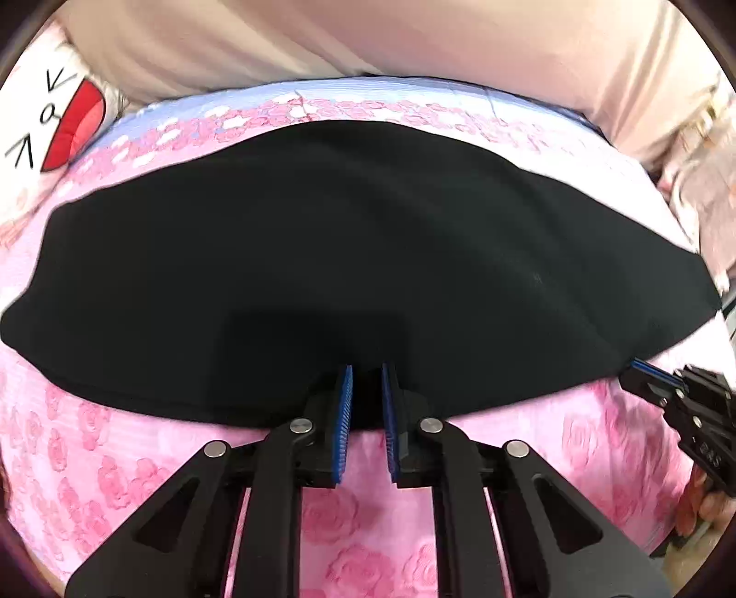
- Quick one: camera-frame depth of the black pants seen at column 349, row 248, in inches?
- 6.3 inches
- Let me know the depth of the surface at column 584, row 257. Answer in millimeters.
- 191 millimeters
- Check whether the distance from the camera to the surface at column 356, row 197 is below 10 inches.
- yep
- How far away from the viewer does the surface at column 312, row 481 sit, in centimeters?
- 6.4 centimeters
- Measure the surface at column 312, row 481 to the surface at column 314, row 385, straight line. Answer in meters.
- 0.065 meters
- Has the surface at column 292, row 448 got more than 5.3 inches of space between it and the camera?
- nope
